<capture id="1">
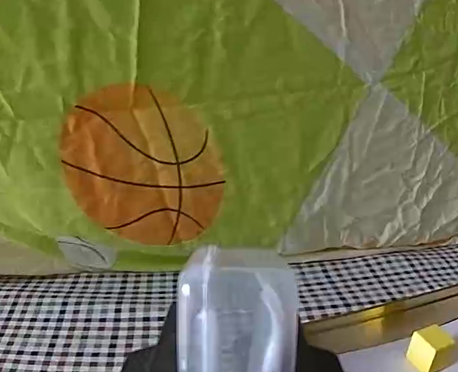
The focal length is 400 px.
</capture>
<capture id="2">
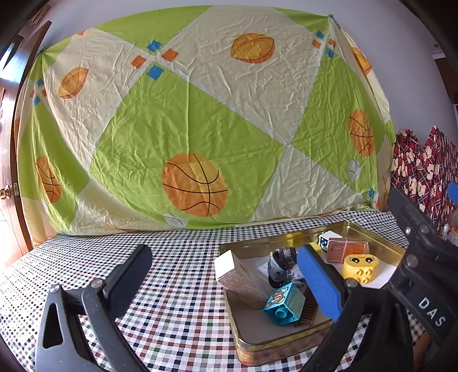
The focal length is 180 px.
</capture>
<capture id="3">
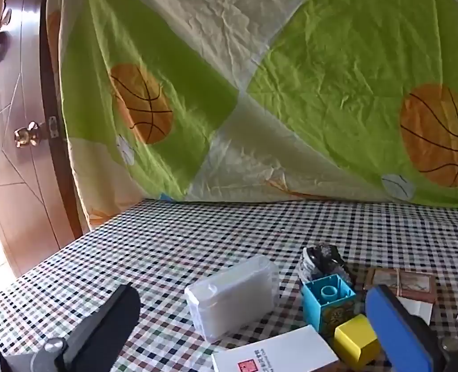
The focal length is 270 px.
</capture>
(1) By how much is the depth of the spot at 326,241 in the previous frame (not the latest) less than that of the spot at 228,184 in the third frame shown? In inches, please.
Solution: 7.9 inches
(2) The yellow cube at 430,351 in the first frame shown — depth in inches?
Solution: 10.3 inches
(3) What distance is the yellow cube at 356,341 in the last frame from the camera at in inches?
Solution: 5.8 inches
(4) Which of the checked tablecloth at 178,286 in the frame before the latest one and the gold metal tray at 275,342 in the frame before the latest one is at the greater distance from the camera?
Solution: The checked tablecloth
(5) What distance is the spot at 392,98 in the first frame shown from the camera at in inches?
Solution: 16.1 inches
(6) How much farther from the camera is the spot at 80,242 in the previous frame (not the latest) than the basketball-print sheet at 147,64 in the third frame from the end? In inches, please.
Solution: 2.2 inches
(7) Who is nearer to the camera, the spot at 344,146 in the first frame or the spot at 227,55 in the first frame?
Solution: The spot at 227,55 in the first frame
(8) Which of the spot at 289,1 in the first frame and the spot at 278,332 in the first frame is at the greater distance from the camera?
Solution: The spot at 289,1 in the first frame
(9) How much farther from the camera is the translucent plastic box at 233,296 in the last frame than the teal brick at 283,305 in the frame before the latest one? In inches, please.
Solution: 1.7 inches
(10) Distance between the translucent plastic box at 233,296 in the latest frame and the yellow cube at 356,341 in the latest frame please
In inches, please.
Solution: 3.9 inches
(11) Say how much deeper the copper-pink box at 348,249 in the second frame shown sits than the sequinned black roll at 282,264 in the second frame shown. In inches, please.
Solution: 1.3 inches
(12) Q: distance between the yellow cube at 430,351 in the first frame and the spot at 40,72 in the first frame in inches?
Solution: 15.6 inches
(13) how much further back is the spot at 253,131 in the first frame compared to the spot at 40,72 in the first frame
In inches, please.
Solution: 2.7 inches
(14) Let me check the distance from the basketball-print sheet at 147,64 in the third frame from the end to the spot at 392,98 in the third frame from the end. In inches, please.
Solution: 10.4 inches
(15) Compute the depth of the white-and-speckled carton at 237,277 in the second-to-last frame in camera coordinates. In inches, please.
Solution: 6.8 inches
